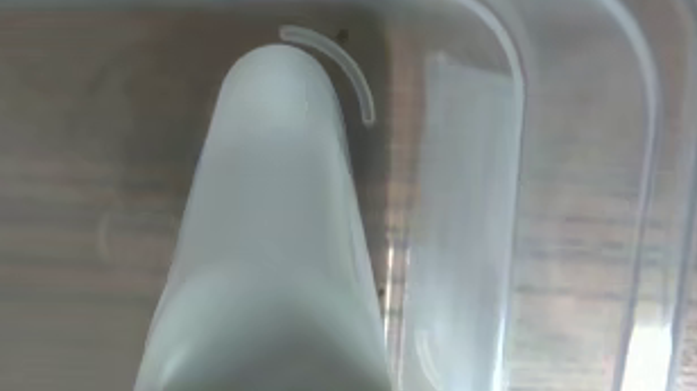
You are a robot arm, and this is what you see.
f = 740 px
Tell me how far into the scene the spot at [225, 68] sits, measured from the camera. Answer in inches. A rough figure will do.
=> 7 in.
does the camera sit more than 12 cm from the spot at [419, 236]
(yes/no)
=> Yes.
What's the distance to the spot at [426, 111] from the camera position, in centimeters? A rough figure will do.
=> 18 cm.
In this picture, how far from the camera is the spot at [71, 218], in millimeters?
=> 177 mm.
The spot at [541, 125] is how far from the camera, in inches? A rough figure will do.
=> 7 in.
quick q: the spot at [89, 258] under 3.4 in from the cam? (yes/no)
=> No.
